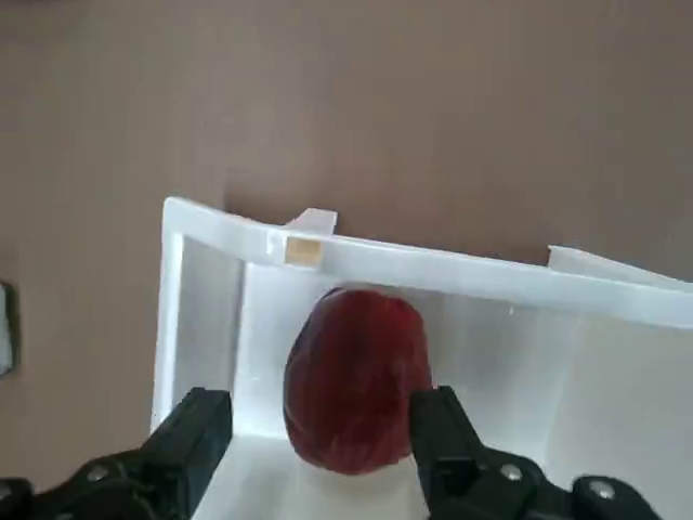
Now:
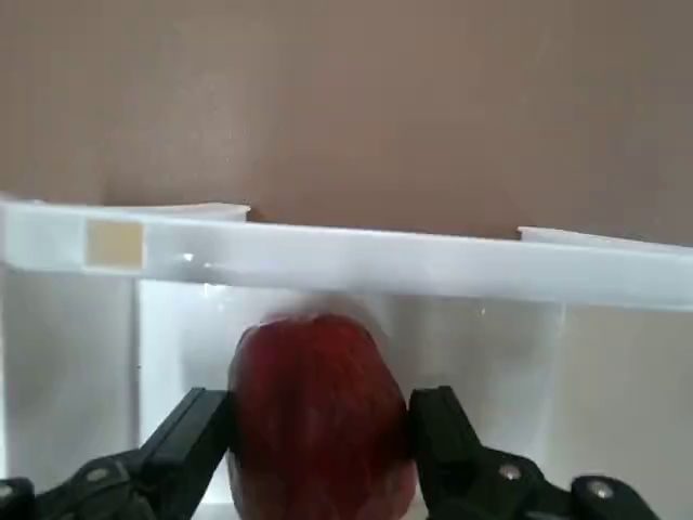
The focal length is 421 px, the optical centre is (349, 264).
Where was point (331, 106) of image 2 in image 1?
[408, 139]
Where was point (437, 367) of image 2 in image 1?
[471, 352]
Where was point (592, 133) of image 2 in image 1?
[618, 174]
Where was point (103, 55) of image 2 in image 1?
[238, 90]
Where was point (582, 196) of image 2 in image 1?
[604, 224]
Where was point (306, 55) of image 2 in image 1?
[392, 98]
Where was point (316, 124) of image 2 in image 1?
[394, 152]
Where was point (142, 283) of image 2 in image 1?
[249, 265]
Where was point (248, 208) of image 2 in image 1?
[336, 214]
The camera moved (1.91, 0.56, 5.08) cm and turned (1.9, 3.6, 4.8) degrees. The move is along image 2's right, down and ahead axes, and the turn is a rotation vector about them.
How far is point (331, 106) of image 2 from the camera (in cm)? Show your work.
In image 1: (408, 139)
Lens distortion: small
Corrected for the turn = (408, 139) rotated by (-1.9, -3.6, -4.8) degrees = (371, 151)
Parallax in y = 151 - 106 = 45 px
Pixels from centre = 151 - 264 = -113 px
Depth = (focal length * move down - pixels from centre * move ahead) / parallax = (421 * 0.56 - (-113) * 5.08) / 45 = (235.76 - (-574.04)) / 45 = 809.8 / 45 = 18.0 cm
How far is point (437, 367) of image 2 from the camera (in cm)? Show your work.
In image 1: (471, 352)
Lens distortion: small
Corrected for the turn = (471, 352) rotated by (-1.9, -3.6, -4.8) degrees = (451, 356)
Parallax in x = 451 - 437 = 14 px
Pixels from centre = 451 - 349 = 102 px
Depth = (focal length * move right - pixels from centre * move ahead) / parallax = (421 * 1.91 - 102 * 5.08) / 14 = (804.11 - 518.16) / 14 = 285.95 / 14 = 20.4 cm
